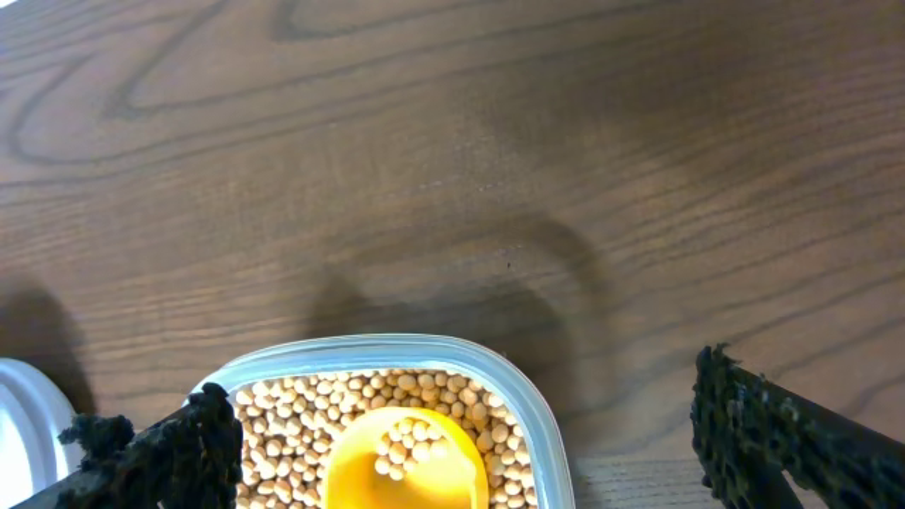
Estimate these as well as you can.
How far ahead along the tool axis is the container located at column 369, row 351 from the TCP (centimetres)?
7.1cm.
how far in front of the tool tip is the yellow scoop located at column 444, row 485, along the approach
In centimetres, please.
5.8cm.
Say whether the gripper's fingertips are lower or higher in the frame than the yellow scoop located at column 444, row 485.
Higher.
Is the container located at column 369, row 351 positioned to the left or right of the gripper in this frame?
Left.
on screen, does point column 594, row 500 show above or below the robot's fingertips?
Below.
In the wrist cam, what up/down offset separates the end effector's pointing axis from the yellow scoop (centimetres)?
Down: 9.3cm.
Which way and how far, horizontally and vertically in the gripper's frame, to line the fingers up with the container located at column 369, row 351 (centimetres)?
Left: 3.0cm and down: 3.5cm.
